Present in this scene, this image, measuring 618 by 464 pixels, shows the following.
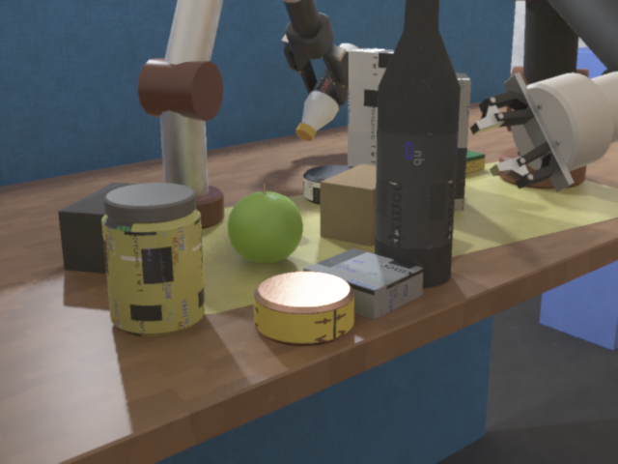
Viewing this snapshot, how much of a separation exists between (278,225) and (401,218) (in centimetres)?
12.6

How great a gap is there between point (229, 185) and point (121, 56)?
0.901ft

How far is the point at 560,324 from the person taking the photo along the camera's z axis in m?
2.76

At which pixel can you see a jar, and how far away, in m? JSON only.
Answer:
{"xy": [154, 258], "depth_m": 0.656}

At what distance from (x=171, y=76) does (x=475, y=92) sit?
1.04m

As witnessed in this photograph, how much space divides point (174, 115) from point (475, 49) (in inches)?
40.21

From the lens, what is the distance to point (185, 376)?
618 millimetres

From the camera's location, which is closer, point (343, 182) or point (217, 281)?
point (217, 281)

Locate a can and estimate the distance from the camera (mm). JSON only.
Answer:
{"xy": [303, 308], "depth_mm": 654}

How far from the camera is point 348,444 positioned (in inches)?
70.93

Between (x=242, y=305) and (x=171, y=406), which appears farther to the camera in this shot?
(x=242, y=305)

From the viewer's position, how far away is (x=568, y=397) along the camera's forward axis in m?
2.35

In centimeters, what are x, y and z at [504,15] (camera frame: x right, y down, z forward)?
(43.2, -47.7, 180.6)

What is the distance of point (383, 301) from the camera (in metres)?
0.72

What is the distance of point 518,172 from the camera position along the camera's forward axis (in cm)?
66.4

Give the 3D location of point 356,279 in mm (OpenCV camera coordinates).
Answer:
(42, 42, 727)

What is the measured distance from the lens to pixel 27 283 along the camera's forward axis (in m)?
0.80

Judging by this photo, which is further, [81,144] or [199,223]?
[81,144]

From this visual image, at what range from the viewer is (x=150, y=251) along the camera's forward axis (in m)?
0.65
